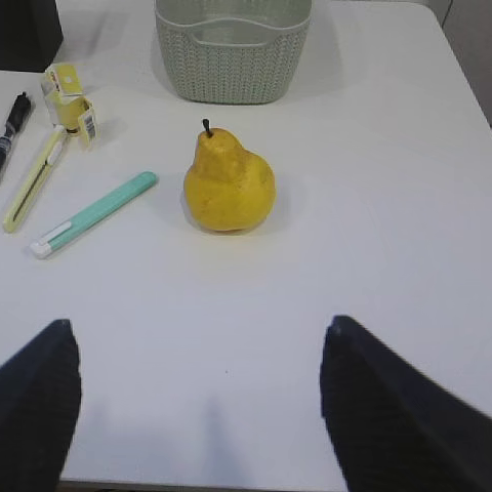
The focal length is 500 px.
left or right from the fingertips to the pear:
right
the basket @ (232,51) lateral offset relative to the gripper (cm; use signs: + is right):
+3.9
